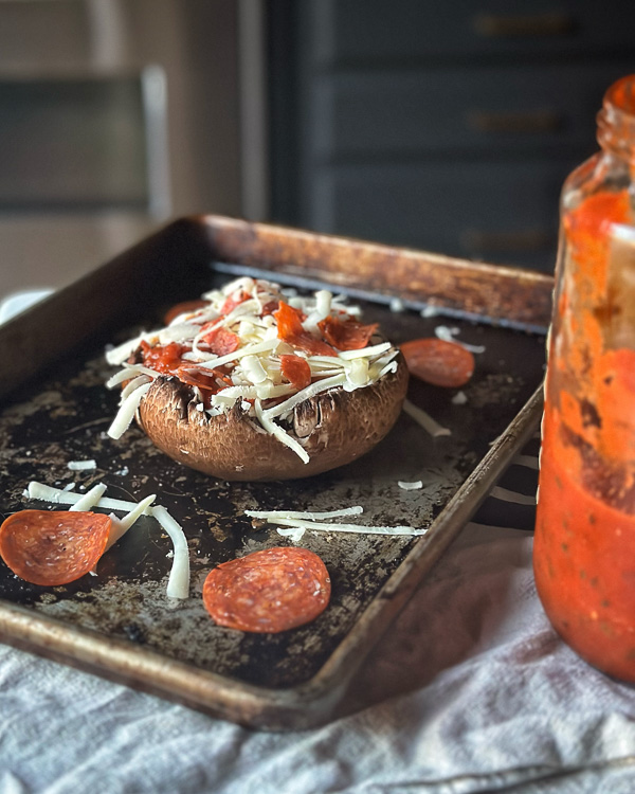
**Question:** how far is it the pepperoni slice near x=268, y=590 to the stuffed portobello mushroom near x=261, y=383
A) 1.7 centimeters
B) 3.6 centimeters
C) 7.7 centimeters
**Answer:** C

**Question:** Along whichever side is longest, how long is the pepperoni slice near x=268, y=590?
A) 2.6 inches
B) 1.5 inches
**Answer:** B

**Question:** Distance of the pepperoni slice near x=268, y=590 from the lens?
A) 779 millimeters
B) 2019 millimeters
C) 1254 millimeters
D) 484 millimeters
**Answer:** D

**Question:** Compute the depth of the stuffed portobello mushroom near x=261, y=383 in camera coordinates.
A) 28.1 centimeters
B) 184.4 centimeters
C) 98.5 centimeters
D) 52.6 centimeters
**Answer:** D

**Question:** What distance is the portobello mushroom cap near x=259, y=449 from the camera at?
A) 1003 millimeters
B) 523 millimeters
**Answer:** B

